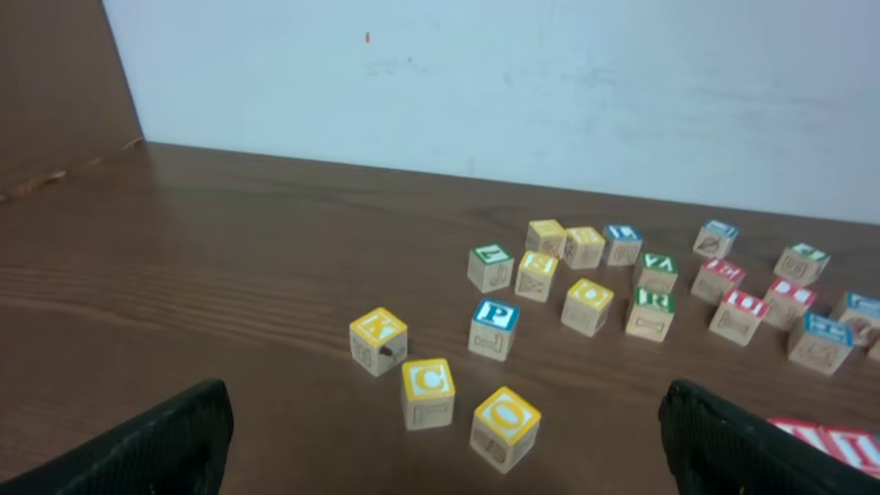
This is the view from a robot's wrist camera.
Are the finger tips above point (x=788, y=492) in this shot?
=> yes
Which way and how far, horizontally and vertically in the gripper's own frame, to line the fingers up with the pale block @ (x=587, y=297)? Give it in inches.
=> 5 in right / 5 in down
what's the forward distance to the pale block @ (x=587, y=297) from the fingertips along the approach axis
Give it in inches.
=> about 9 in
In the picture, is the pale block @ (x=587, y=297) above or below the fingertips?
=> above
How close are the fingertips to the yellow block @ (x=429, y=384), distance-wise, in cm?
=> about 19 cm
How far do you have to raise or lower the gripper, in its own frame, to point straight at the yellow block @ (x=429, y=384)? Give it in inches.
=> 5 in down
